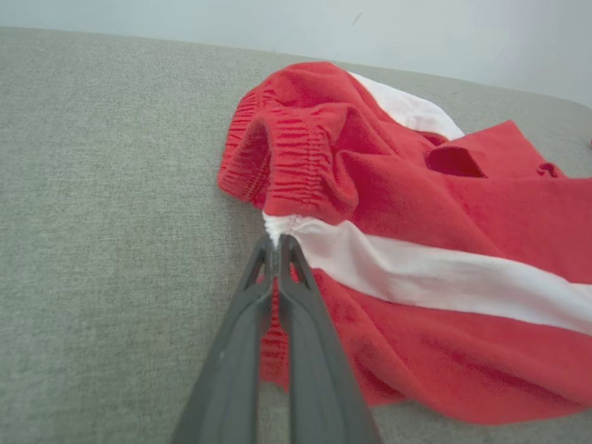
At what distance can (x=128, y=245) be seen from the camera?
0.391 ft

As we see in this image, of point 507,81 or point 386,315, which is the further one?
point 507,81

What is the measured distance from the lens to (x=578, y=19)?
535 mm

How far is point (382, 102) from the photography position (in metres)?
0.21

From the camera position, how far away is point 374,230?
0.12 meters

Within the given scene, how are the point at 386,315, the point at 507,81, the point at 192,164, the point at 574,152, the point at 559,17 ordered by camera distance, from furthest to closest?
the point at 507,81
the point at 559,17
the point at 574,152
the point at 192,164
the point at 386,315

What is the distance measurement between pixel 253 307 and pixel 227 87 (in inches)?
7.28

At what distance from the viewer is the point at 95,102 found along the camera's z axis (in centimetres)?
16.6

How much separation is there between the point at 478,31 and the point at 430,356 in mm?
598

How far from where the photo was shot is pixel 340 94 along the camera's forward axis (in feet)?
0.53

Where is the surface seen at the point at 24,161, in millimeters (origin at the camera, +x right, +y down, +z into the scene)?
(-129, -29, 129)

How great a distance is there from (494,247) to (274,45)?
1.441 ft

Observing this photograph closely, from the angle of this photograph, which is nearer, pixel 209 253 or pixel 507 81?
pixel 209 253

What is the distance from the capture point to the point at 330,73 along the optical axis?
168 millimetres

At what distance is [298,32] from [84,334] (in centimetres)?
47.5

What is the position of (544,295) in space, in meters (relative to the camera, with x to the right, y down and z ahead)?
(0.097, 0.029, 0.123)

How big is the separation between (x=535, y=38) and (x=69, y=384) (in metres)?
0.78

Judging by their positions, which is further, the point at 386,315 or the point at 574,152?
the point at 574,152

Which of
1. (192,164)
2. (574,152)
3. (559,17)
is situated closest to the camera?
(192,164)

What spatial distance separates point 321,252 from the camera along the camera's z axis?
0.375 ft

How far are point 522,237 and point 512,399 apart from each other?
6.3 cm

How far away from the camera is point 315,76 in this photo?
0.16 m

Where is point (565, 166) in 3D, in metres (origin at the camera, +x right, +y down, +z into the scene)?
(0.235, -0.048, 0.272)
